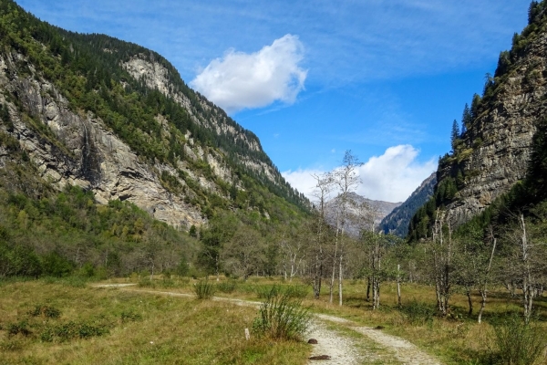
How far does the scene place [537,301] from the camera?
44.7 m

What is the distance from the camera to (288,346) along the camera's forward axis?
11805 millimetres

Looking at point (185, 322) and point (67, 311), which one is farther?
point (67, 311)

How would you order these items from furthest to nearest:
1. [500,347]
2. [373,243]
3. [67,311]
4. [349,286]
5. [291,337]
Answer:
1. [349,286]
2. [373,243]
3. [67,311]
4. [291,337]
5. [500,347]

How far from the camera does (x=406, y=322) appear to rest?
18328 millimetres

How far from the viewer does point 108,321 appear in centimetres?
2366

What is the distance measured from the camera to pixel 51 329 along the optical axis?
2005 cm

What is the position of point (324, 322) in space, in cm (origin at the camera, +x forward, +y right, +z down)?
(2011, 266, 736)

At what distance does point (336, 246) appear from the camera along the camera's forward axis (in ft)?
113

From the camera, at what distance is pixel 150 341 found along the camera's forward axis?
15836 mm

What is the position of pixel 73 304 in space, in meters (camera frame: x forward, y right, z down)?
(29.94, -15.66, 9.53)

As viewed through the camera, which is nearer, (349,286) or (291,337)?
(291,337)

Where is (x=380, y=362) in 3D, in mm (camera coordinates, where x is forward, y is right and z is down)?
(10875, 3045, 5119)

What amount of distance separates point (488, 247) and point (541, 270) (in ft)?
43.8

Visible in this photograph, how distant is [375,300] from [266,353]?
1018 inches

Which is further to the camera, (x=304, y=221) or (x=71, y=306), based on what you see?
(x=304, y=221)

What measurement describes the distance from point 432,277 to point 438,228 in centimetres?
451

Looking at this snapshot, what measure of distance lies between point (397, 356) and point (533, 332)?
380cm

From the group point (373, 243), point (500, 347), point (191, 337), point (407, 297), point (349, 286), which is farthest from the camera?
point (349, 286)

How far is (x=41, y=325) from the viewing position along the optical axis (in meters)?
21.8

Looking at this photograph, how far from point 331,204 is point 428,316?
1705cm

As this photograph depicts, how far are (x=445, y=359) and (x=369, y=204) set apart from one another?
77.5 feet

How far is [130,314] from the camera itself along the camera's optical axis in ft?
81.1
